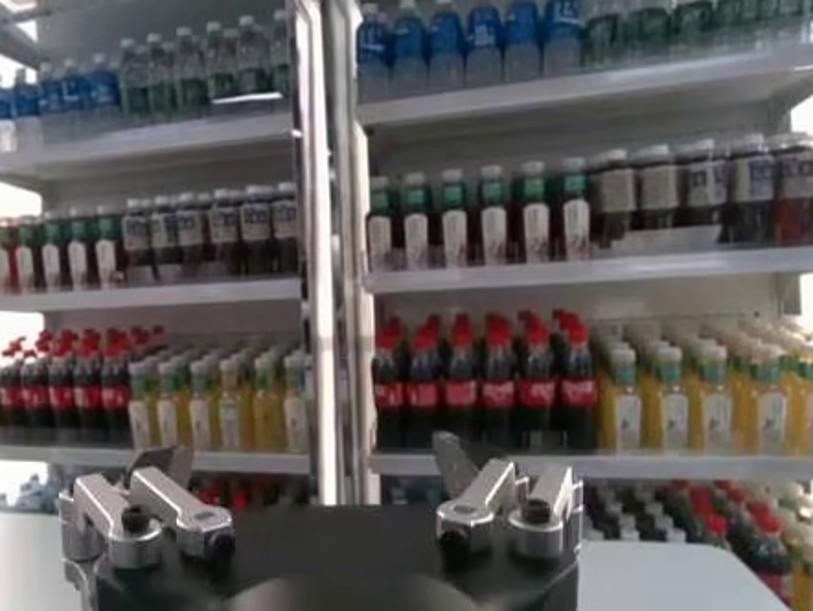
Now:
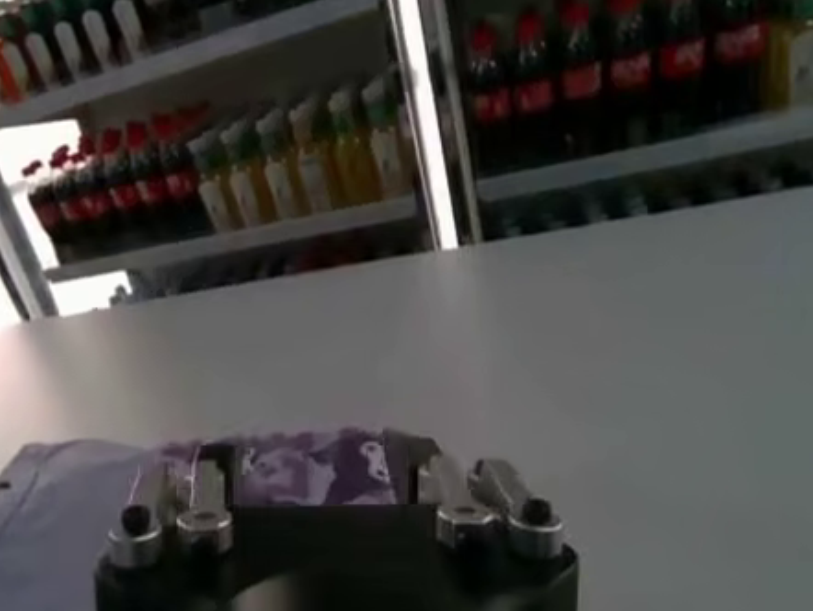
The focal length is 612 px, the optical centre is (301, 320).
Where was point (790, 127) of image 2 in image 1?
[616, 467]
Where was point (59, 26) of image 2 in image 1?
[48, 247]
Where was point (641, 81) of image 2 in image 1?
[505, 404]
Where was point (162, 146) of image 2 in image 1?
[107, 362]
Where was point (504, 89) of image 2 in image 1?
[399, 383]
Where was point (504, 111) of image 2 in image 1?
[397, 401]
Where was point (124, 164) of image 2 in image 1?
[68, 368]
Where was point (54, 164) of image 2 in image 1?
[6, 353]
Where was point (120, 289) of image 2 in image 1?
[34, 478]
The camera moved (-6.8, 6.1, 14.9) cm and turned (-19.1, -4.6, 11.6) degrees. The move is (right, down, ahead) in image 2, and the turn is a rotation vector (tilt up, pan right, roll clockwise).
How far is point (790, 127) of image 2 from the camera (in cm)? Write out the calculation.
In image 1: (616, 467)
Lens distortion: small
Without the rotation = (616, 467) rotated by (19.1, 4.6, -11.6) degrees = (682, 189)
Shift in x = 682 - 790 = -108 px
Pixels from centre = 682 - 301 = 381 px
Depth = (focal length × move right - pixels from centre × move ahead) / shift = (612 × (-6.8) - 381 × 14.9) / (-108) = (-4161.6 - 5676.9) / (-108) = -9838.5 / (-108) = 91.1 cm
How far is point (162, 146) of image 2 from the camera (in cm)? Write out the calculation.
In image 1: (107, 362)
Lens distortion: small
Without the rotation = (107, 362) rotated by (19.1, 4.6, -11.6) degrees = (148, 191)
Shift in y = 191 - 146 = 45 px
Pixels from centre = 191 - 320 = -129 px
Depth = (focal length × move down - pixels from centre × move ahead) / shift = (612 × 6.1 - (-129) × 14.9) / 45 = (3733.2 - (-1922.1)) / 45 = 5655.3 / 45 = 125.7 cm
